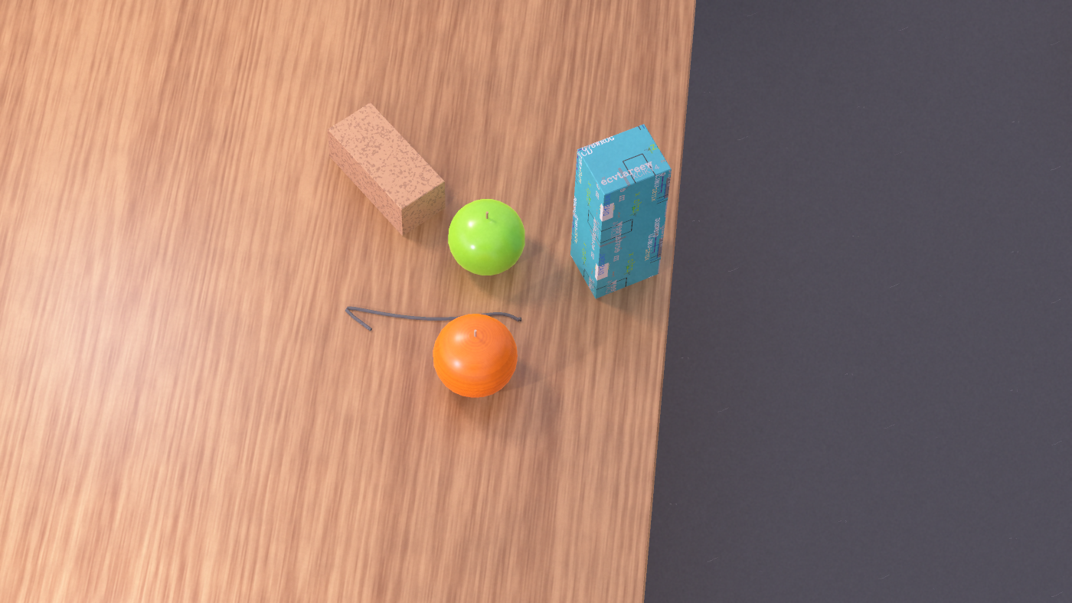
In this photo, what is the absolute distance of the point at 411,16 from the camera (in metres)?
2.879

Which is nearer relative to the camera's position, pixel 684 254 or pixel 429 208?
pixel 429 208

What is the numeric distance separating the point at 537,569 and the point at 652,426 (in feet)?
0.641

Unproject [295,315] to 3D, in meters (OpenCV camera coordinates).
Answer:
(-0.246, 0.014, 2.677)

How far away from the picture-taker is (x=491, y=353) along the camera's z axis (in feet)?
8.451

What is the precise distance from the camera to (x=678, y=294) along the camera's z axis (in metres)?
3.496

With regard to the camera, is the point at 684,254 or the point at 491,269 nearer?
the point at 491,269

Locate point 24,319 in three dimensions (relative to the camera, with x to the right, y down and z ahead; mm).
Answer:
(-520, 18, 2667)

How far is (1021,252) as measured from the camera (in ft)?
11.625

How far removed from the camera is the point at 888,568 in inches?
129.69

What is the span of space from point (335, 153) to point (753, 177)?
98.2 cm

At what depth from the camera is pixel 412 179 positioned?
2.705 m

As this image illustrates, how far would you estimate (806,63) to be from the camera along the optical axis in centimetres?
370.0

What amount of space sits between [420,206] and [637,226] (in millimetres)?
243

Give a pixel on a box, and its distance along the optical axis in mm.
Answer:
(387, 168), 2711 mm

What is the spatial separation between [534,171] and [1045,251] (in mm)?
1036

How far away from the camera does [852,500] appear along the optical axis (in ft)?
10.965
